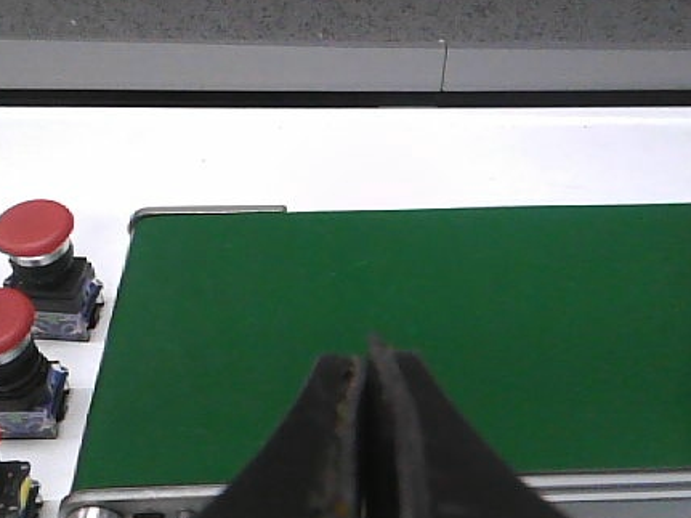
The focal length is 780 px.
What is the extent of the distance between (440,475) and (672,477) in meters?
0.266

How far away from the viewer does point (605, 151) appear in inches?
21.53

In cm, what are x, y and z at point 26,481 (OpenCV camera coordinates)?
(-13.4, 9.3, 34.1)

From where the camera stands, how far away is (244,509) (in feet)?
0.230

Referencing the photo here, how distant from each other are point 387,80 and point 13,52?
26.6 centimetres

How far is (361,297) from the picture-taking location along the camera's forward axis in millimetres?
365

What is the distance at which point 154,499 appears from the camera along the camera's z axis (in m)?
0.299

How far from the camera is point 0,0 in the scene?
0.523m

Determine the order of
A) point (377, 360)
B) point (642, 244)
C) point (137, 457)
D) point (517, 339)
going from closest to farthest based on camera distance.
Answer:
point (377, 360) → point (137, 457) → point (517, 339) → point (642, 244)

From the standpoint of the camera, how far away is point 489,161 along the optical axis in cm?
54.1

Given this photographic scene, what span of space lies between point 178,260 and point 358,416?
0.976 ft

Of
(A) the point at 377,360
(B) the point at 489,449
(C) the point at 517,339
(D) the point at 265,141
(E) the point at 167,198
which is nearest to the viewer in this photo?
(B) the point at 489,449

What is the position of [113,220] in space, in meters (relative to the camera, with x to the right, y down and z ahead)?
(-0.147, -0.024, 0.500)

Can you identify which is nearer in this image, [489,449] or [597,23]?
[489,449]

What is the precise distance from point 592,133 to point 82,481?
416mm

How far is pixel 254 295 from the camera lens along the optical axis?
0.366 metres

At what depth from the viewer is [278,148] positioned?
21.65 inches

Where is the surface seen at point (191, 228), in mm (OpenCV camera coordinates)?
(-77, -15, 397)

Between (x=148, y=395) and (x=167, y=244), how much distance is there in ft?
0.287

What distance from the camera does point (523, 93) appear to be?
58.9 cm

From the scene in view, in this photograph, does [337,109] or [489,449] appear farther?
[337,109]

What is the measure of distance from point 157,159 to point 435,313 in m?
0.266

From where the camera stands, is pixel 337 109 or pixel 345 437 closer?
pixel 345 437
